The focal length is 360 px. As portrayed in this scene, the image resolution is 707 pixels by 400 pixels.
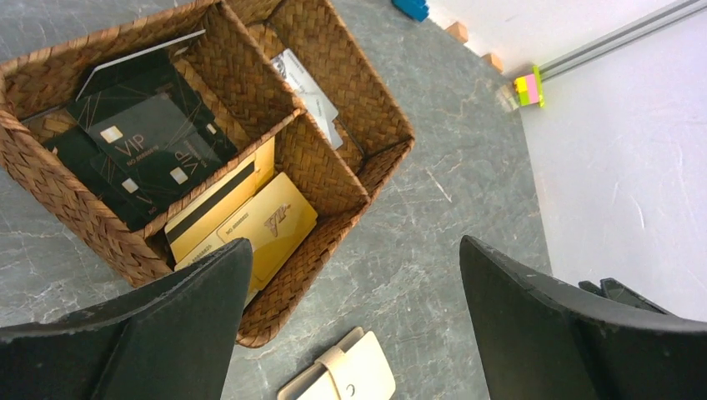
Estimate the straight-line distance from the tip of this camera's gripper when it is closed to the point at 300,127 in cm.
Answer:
16.5

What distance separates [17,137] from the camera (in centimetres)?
16.0

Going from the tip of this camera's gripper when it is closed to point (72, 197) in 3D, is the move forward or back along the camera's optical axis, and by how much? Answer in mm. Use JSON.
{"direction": "forward", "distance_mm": 29}

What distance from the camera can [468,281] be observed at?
136mm

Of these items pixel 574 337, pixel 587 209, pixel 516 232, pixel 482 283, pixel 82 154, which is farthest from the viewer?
pixel 587 209

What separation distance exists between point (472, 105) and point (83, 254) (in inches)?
24.24

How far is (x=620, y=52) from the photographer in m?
0.733

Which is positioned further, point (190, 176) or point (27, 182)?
point (190, 176)

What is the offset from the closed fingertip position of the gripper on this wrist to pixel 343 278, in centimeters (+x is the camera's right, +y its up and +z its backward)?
(-1.3, -6.0, -21.4)

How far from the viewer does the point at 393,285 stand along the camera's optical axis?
409 millimetres

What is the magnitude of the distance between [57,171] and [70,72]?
66 mm

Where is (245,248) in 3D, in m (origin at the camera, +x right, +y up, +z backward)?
(-0.044, -0.019, -0.141)

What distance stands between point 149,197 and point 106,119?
59 mm

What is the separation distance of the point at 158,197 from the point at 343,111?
0.210m

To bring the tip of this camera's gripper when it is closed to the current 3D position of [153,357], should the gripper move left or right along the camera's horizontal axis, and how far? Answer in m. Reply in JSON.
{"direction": "left", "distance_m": 0.043}

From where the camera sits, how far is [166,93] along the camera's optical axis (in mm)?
274

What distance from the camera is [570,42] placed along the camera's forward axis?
2.474ft

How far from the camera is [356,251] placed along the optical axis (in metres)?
0.383

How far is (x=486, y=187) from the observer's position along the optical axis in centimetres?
62.2

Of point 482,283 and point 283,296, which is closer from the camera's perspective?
point 482,283

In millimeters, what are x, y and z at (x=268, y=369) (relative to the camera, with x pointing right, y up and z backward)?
(-74, -136, -289)

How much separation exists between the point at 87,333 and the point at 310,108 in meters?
0.330

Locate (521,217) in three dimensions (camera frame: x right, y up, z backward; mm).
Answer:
(312, -32, -690)

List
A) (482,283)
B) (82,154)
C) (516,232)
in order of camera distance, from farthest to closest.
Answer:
1. (516,232)
2. (82,154)
3. (482,283)

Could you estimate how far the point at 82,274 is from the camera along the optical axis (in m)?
0.223

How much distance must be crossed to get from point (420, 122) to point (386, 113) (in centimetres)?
17.3
